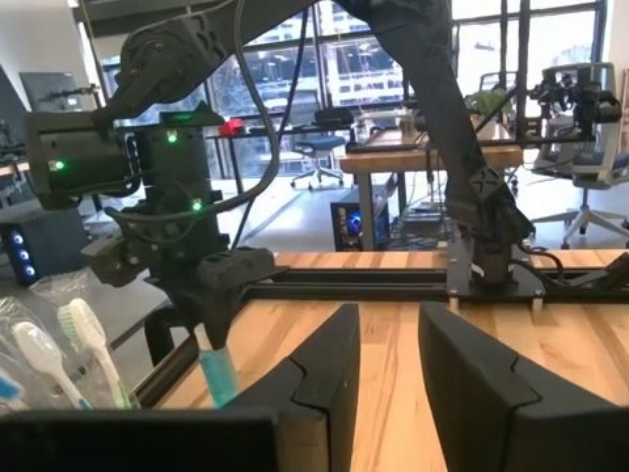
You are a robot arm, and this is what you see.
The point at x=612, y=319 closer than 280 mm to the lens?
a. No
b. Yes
a
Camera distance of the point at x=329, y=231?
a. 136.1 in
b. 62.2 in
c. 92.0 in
a
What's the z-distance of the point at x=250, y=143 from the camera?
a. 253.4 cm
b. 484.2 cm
b
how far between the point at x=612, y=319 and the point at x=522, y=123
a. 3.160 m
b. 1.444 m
b
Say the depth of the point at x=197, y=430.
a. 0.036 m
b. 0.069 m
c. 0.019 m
a
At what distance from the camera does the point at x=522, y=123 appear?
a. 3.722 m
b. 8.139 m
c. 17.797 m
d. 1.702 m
d
